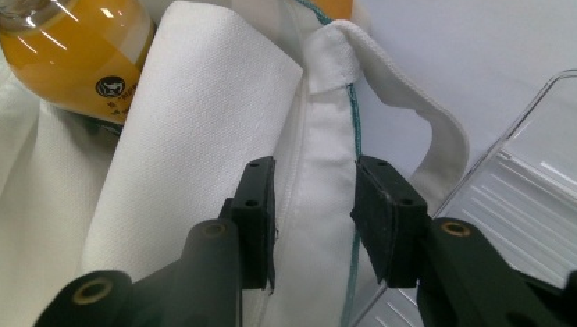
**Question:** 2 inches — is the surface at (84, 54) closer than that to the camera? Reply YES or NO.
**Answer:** NO

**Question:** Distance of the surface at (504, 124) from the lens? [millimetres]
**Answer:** Roughly 203 millimetres from the viewpoint.

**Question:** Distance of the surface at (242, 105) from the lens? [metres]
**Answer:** About 0.102 metres from the camera.

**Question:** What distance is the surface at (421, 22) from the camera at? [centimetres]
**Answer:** Around 24.7 centimetres.

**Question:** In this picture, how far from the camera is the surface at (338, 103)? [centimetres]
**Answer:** The depth is 12.7 centimetres.

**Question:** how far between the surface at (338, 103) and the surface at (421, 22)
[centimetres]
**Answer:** Straight line: 17.5 centimetres.

